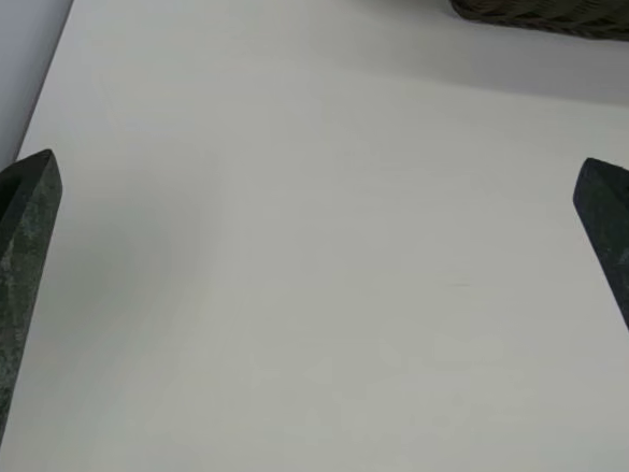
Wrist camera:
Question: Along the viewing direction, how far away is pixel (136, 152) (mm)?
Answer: Approx. 424 millimetres.

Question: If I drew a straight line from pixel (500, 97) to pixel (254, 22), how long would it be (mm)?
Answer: Approx. 167 millimetres.

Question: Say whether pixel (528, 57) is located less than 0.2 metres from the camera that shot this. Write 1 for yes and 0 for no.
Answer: 0

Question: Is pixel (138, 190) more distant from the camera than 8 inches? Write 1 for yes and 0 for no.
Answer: 1

